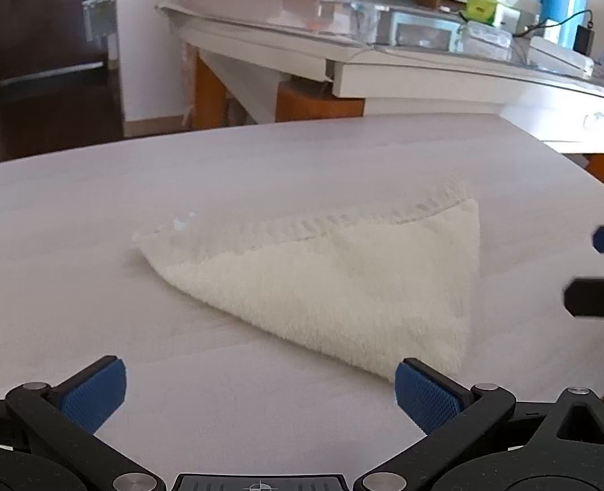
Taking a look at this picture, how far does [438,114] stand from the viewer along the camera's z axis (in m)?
0.537

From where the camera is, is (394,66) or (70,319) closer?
(70,319)

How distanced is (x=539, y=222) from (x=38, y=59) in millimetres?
3538

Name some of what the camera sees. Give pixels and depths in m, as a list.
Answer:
- triangle mid-table [3, 234]: 0.259 m
- towel [342, 280]: 0.251 m

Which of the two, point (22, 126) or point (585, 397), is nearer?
point (585, 397)

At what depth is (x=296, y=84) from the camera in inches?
19.67

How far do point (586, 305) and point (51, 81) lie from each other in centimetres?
342.9

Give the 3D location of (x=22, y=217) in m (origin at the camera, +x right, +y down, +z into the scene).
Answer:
(-0.215, -0.023, 0.277)

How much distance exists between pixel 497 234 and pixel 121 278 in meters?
0.278

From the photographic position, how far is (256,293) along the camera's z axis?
0.774ft

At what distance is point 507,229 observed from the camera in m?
0.323

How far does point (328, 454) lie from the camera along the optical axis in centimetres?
16.5

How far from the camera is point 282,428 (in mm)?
174

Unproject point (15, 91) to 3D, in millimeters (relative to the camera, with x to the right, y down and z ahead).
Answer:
(-2132, -1199, 2510)

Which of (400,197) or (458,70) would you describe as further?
(458,70)

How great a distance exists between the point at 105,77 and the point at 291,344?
3.070 m

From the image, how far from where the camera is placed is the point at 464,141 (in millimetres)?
471

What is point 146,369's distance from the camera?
0.621ft
